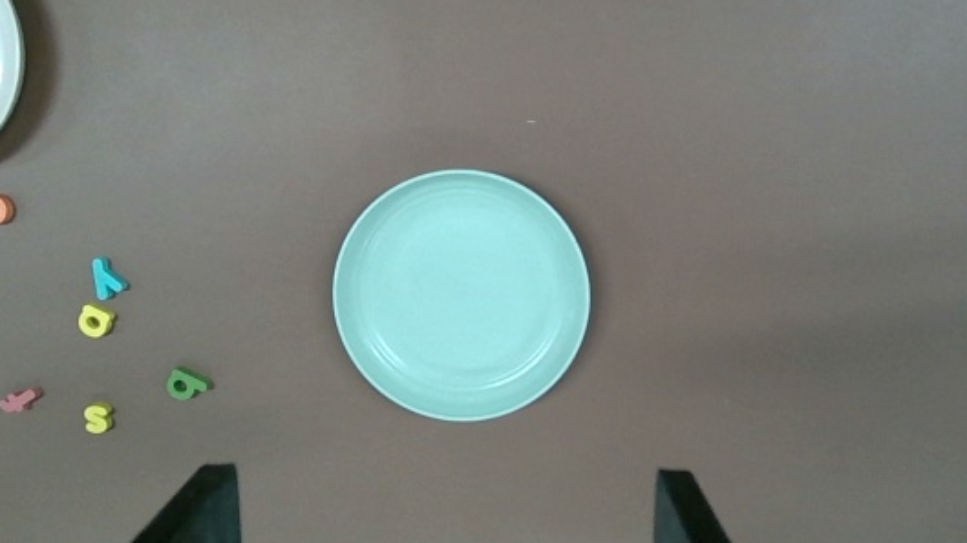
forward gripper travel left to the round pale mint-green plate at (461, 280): 0.40 metres
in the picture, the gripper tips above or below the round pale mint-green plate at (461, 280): below
